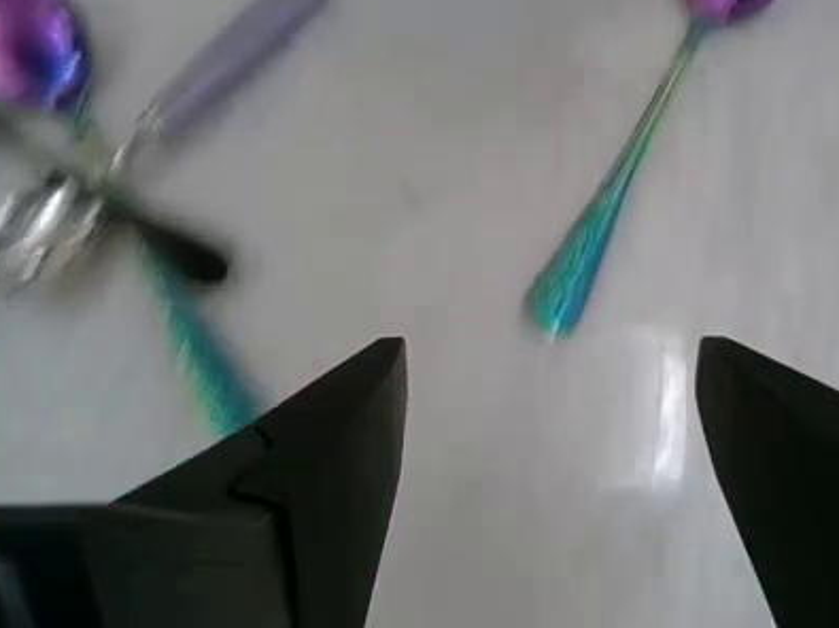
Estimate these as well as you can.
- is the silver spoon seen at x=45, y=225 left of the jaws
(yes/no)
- yes
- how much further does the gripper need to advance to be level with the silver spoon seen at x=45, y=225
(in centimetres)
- 12 centimetres
